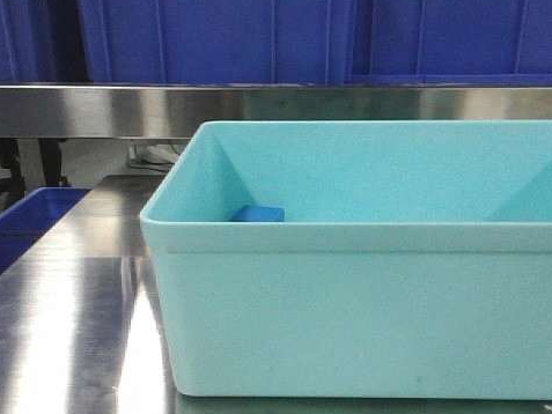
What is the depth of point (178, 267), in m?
0.26
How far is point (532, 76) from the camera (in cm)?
80.2
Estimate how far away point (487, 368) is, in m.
0.28
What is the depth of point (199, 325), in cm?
27.4
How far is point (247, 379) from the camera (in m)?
0.29
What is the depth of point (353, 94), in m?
0.64
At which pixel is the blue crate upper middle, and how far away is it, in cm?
(151, 35), 69.8 cm
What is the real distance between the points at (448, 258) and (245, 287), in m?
0.09
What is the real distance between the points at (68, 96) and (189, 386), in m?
0.48
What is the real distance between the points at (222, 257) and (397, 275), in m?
0.08
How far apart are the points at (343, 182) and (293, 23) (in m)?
0.31
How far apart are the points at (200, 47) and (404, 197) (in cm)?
36.7
